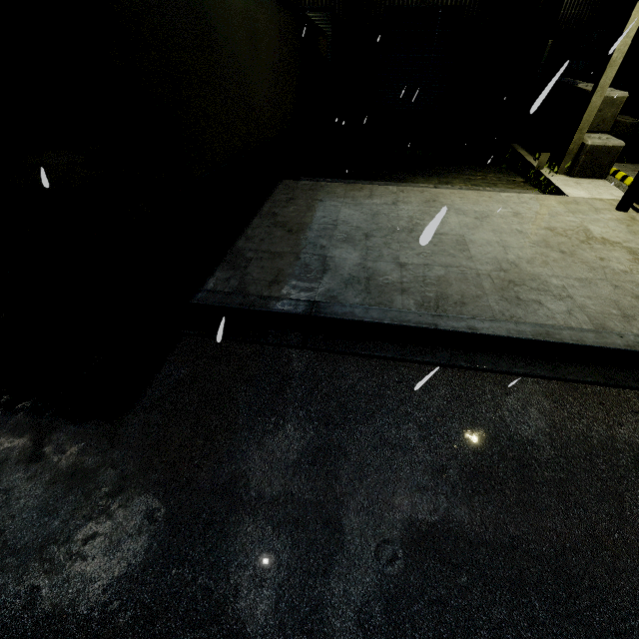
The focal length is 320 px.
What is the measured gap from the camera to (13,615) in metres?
2.32

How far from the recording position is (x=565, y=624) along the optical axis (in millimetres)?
2293

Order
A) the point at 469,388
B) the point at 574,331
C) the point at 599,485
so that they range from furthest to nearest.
the point at 574,331
the point at 469,388
the point at 599,485

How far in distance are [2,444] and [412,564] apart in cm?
413

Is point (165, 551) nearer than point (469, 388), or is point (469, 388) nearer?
point (165, 551)

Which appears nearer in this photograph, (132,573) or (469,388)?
(132,573)

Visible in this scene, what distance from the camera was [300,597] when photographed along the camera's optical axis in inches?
94.4

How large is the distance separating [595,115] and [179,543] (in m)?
13.6

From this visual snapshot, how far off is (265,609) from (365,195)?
24.9 ft

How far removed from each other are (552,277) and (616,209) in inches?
153

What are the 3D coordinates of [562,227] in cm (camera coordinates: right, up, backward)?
(492, 187, -646)

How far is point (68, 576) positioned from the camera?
8.16ft

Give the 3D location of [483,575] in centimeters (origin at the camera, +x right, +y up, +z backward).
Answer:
(129, -200, -250)

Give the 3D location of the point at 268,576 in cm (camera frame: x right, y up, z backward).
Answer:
(-40, -201, -249)

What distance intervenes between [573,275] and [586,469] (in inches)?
132

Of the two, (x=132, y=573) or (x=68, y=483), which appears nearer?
(x=132, y=573)

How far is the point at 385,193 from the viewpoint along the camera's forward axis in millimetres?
7832

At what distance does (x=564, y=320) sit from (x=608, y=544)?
2.67m

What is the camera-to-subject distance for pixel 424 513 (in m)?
2.82

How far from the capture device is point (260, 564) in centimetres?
255

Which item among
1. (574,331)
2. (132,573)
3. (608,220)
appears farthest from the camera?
(608,220)

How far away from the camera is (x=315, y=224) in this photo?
6539 mm

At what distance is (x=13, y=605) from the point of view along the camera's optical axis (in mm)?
2361
